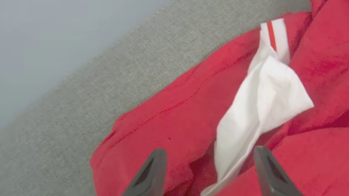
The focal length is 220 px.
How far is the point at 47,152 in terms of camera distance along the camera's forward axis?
0.226 meters

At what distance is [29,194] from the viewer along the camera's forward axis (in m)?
0.216

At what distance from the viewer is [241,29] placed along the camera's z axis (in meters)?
0.224

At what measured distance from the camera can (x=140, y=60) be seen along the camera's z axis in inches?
9.30

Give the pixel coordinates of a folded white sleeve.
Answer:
[259,105]

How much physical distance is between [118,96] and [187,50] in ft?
0.266

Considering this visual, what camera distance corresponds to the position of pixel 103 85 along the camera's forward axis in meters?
0.237

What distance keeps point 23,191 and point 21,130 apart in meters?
0.060

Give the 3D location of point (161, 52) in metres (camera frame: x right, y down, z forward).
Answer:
(-0.012, -0.045, 0.233)

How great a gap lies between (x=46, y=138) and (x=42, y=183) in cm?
4.3

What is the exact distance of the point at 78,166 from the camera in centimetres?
21.3

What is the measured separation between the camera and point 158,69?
0.228 m

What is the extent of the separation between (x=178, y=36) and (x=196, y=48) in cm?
2.3

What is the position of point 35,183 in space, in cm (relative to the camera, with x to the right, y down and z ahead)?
(-12.6, 7.9, 21.8)

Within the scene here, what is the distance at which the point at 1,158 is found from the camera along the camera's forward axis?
23.6 cm
